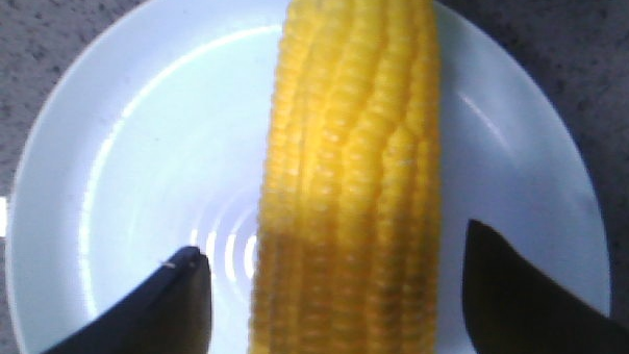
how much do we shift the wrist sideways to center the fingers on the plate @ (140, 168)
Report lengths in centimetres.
Close to 6.9 centimetres left.

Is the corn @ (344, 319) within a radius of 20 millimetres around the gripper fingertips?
yes

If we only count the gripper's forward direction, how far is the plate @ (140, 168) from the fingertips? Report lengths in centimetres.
It's 6.6 centimetres.

